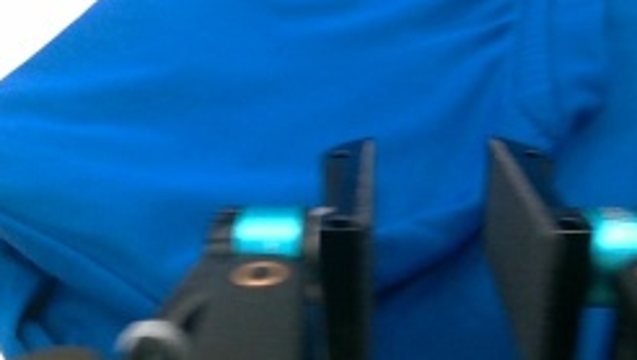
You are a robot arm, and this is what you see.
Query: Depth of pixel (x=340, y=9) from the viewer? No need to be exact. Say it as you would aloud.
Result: Seventeen centimetres.
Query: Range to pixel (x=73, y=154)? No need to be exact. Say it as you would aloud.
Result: Seventeen centimetres.
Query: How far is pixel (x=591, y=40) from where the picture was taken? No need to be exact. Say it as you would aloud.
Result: Fifteen centimetres.
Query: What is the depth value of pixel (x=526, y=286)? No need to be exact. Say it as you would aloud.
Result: Eight centimetres.
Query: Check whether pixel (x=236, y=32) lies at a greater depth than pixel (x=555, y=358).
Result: Yes.
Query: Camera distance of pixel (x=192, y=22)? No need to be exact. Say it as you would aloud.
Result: Eighteen centimetres.
